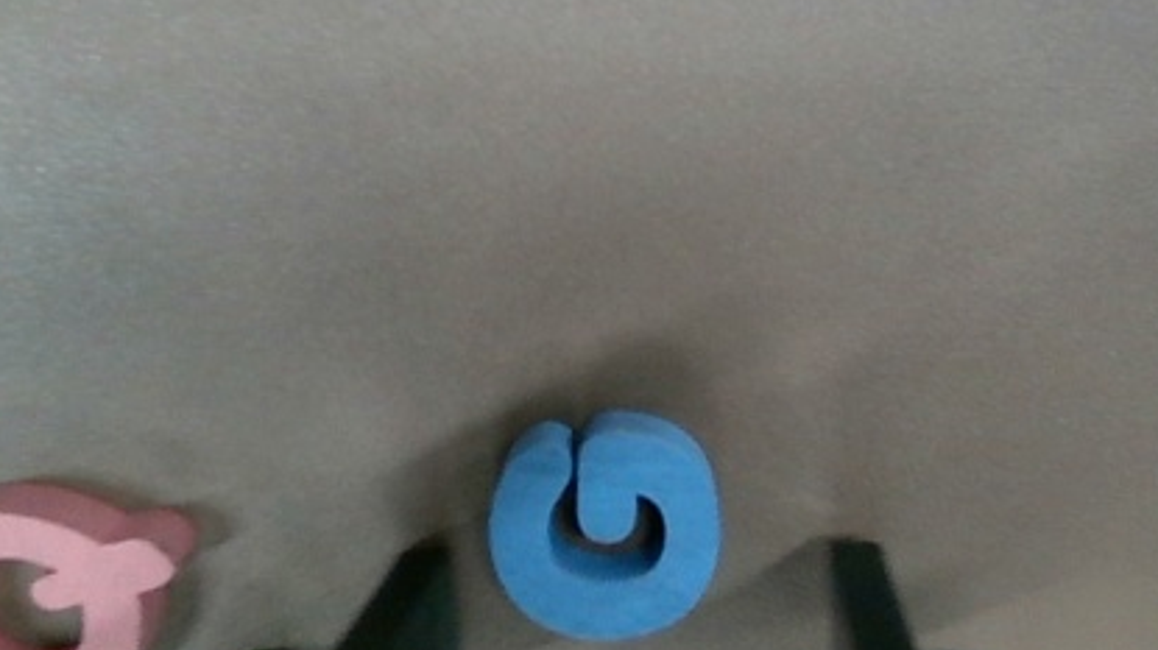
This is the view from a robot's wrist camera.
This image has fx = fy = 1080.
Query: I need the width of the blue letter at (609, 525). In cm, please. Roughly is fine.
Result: It's about 3 cm across.
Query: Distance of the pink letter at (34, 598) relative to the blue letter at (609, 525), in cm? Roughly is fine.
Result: I get 8 cm.
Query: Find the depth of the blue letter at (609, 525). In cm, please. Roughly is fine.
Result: Around 14 cm.
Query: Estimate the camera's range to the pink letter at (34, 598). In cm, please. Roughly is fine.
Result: Roughly 15 cm from the viewpoint.
